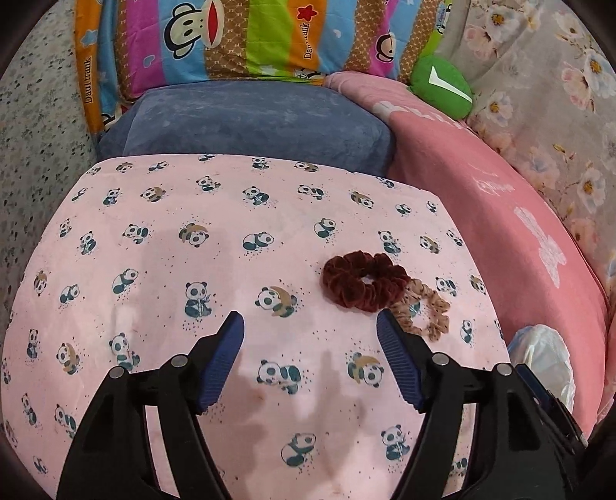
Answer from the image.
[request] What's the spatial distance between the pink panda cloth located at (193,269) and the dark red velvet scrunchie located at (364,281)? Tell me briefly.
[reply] 167 mm or so.
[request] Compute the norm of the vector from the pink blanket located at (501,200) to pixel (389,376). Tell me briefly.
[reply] 490 mm or so.
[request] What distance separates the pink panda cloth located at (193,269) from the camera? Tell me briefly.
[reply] Close to 210 mm.
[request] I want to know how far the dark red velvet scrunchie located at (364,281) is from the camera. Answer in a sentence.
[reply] Its depth is about 226 mm.
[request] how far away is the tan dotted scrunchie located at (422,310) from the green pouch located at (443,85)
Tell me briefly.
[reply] Somewhere around 1146 mm.
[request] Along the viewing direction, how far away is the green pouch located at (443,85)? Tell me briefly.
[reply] Estimated at 793 mm.
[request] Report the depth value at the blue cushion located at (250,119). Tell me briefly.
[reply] About 448 mm from the camera.
